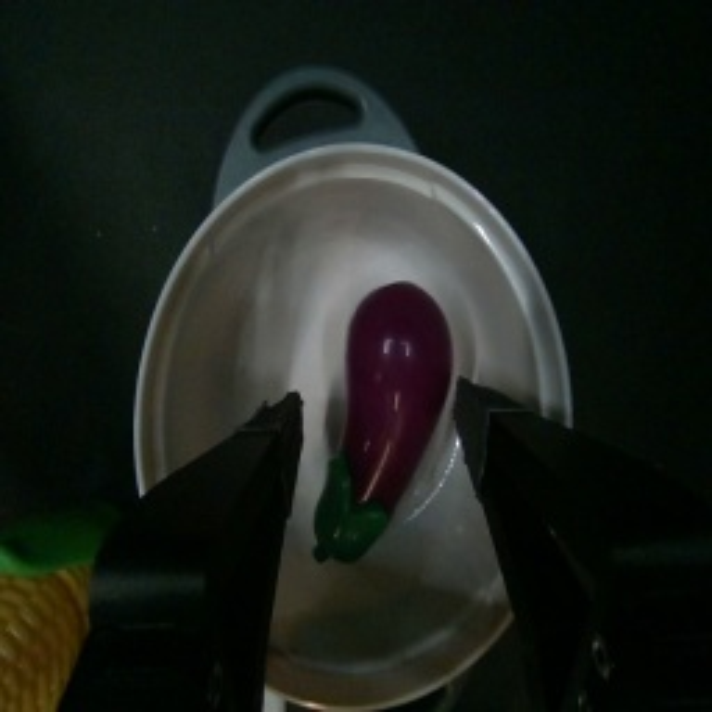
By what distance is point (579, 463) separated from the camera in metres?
0.090

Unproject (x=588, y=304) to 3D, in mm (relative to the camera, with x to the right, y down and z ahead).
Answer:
(83, -13, 156)

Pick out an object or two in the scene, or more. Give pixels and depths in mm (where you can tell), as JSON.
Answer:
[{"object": "eggplant", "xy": [387, 390], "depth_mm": 129}, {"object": "silver pot", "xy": [196, 307]}]

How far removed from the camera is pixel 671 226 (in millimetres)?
155

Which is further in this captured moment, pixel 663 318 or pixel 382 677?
pixel 663 318

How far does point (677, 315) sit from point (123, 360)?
19.8cm

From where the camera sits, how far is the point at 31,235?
146 mm

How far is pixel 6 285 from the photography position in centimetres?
14.7

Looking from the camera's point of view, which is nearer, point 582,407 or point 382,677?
point 382,677

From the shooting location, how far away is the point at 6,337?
0.149 metres

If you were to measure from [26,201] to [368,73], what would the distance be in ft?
0.392

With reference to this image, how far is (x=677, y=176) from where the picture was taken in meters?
0.154

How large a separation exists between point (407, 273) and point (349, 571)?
3.07 inches

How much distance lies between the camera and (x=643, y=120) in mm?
151

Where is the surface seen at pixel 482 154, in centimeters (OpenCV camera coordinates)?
(4.3, -5.2, 15.0)

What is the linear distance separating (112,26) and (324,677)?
0.168 metres

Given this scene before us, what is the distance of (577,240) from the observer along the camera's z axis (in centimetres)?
15.4
